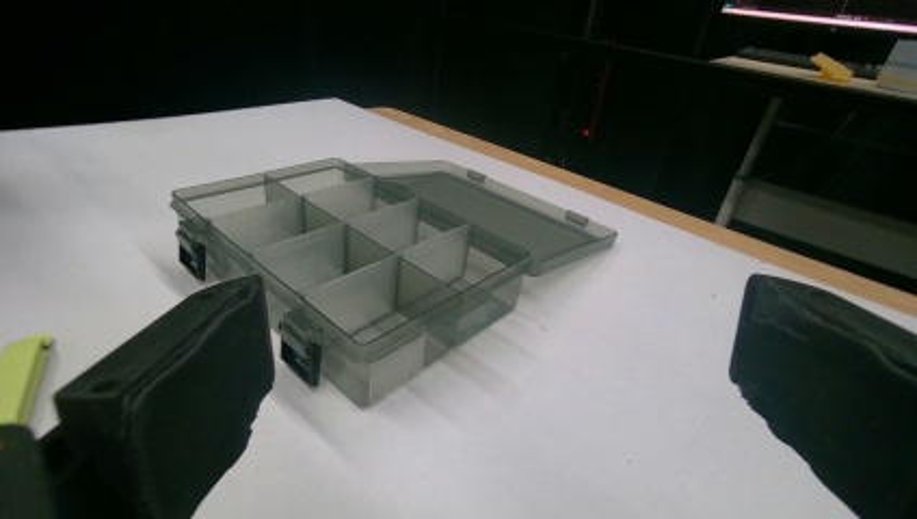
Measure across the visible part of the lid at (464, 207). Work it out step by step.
True size: about 20.5 cm
Edge pixels: (358, 164), (582, 255)
Apparent size = sqrt((582 - 358)^2 + (255 - 164)^2) = 242 px
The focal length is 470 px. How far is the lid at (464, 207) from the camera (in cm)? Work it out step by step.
Depth = focal length * true size / apparent size = 470 * 20.5 / 242 = 39.8 cm
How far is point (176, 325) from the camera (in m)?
0.067
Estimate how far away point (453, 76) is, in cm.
158.3
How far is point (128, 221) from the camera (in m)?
0.343
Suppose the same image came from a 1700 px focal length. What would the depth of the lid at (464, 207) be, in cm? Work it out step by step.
Depth = focal length * true size / apparent size = 1700 * 20.5 / 242 = 144.0 cm
